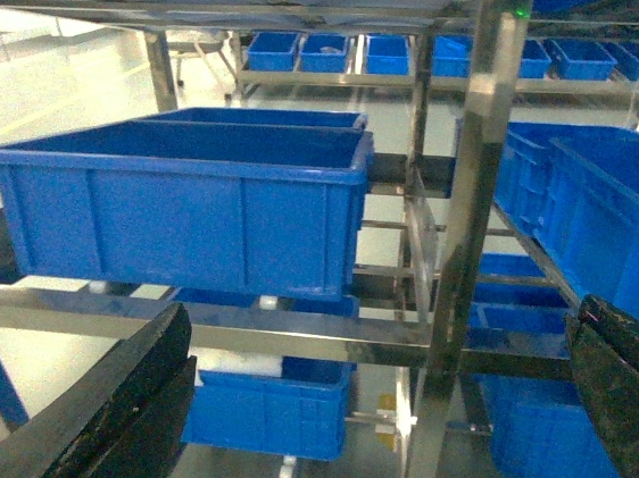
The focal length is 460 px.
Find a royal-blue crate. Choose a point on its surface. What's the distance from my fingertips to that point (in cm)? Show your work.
Where the fingertips would meet: at (383, 320), depth ≈ 10.0 cm
Royal-blue crate: at (231, 208), depth ≈ 52.9 cm
Forward = object depth − fingertip depth = 52.9 − 10.0 = 42.9 cm
Right of the fingertips ≈ -13.8 cm
Down from the fingertips ≈ -3.2 cm
Total distance = √(forward² + right² + down²) = √(42.9² + (-13.8)² + (-3.2)²) = 45.2 cm
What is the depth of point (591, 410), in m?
0.094
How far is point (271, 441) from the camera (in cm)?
81.4
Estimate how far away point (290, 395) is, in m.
0.773
